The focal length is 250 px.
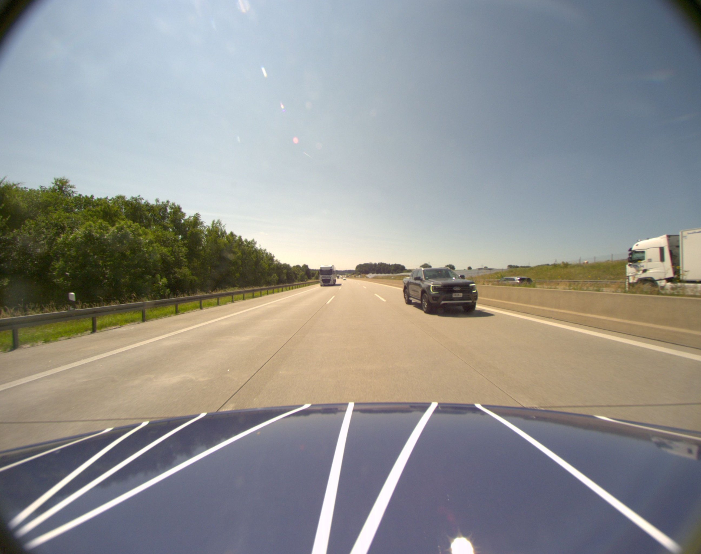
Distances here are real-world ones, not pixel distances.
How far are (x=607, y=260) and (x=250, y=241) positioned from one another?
63.0m

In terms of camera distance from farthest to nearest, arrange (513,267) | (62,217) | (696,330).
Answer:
(513,267) → (62,217) → (696,330)

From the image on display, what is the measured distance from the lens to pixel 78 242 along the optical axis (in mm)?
16477

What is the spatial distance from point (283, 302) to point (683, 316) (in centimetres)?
1698

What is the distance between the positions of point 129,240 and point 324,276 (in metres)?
30.3

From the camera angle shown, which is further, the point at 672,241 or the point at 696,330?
the point at 672,241

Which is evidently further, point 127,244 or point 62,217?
point 62,217

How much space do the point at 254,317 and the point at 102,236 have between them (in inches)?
544

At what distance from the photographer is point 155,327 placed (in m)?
9.34

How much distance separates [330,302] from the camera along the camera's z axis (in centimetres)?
1613

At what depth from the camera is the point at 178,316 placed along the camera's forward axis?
12.3m

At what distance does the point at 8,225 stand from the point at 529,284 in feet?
108

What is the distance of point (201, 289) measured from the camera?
36232 mm

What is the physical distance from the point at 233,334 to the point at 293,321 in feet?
7.67

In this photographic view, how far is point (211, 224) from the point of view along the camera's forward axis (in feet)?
147

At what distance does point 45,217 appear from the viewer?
1946 cm

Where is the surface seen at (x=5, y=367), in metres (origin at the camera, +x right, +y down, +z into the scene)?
(-7.46, 1.88, 5.30)

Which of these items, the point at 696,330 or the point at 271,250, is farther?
the point at 271,250

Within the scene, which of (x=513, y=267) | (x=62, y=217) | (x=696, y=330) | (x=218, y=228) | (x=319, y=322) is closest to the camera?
(x=696, y=330)

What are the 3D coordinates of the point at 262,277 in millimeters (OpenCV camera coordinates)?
(-23876, -489, 65829)

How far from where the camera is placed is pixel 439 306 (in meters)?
12.4

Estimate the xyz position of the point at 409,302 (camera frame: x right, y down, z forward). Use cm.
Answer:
(350, 135, 1499)

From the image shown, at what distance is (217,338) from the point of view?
7274mm
